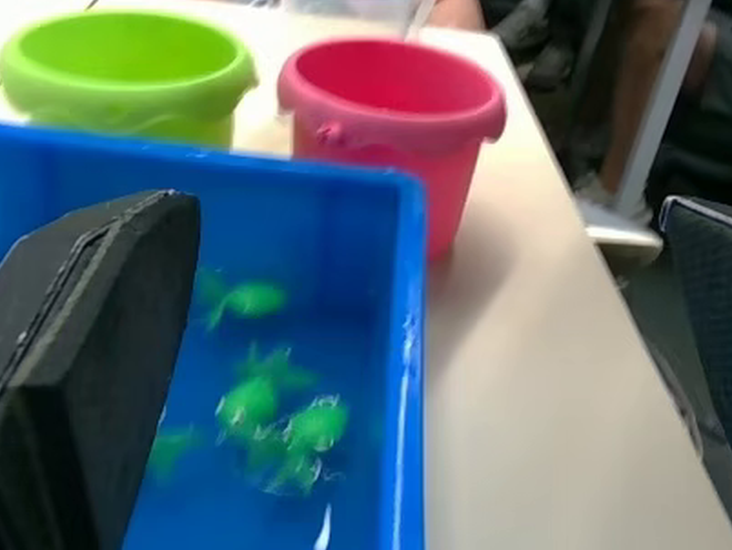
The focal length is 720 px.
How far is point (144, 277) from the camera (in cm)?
7.5
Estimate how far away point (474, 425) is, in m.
0.28
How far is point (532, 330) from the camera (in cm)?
35.2
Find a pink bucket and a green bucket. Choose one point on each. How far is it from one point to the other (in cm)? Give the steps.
Pink bucket: pixel (428, 122), depth ≈ 32.6 cm
Green bucket: pixel (157, 99), depth ≈ 31.6 cm
Gap across the image ≈ 12.1 cm
Depth gap = 32.6 - 31.6 = 1.0 cm
Distance = √(gap across the image² + depth gap²) = √(12.1² + 1.0²) = 12.1 cm
